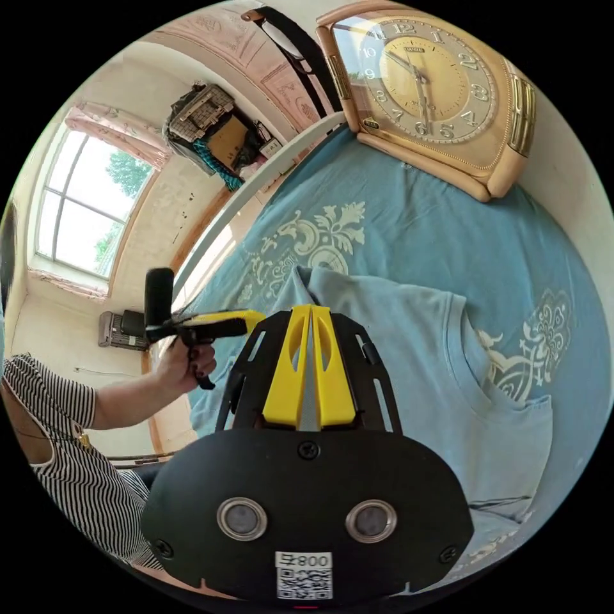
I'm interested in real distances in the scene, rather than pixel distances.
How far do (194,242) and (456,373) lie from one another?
3011mm

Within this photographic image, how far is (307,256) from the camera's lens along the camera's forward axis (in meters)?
0.32

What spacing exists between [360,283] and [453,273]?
134mm

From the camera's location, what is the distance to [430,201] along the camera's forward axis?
0.22 metres

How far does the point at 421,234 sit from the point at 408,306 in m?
0.12

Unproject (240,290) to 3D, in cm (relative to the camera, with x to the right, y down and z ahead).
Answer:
(-16.1, -5.1, 40.2)

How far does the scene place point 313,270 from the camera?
268 millimetres

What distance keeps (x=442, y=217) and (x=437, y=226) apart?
2.0 cm

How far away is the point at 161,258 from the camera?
210.8 centimetres

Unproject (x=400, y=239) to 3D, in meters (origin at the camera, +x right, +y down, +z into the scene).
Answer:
(0.138, -0.108, 0.235)

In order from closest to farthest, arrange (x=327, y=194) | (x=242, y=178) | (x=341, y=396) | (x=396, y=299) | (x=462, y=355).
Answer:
(x=341, y=396)
(x=462, y=355)
(x=396, y=299)
(x=327, y=194)
(x=242, y=178)

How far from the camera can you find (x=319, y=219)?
0.33m

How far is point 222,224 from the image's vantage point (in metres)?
0.38

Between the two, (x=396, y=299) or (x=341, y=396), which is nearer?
(x=341, y=396)

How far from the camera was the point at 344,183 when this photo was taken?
30.8 cm

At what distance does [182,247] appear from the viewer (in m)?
2.20

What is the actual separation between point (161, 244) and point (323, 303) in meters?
2.90

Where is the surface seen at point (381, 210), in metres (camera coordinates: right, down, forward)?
(0.122, -0.169, 0.258)

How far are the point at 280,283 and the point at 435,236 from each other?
28.1cm

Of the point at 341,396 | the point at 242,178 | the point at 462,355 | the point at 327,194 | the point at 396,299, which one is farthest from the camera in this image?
the point at 242,178

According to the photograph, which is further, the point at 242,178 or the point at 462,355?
the point at 242,178

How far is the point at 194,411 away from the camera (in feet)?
1.30

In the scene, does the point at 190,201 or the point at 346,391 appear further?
the point at 190,201
